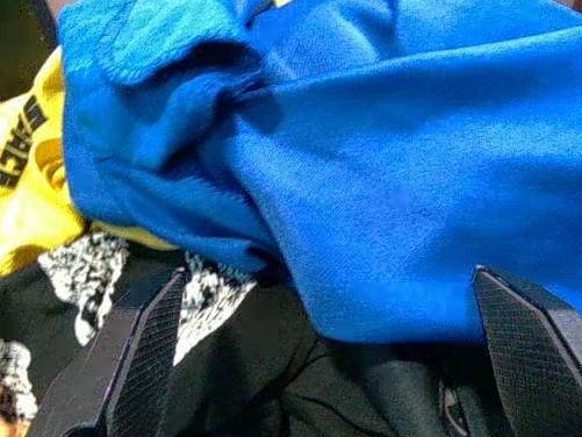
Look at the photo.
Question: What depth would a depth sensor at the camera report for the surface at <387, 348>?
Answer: 0.124 m

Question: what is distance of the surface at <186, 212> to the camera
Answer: 0.146 m

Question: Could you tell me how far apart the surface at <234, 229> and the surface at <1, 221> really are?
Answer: 0.138 m

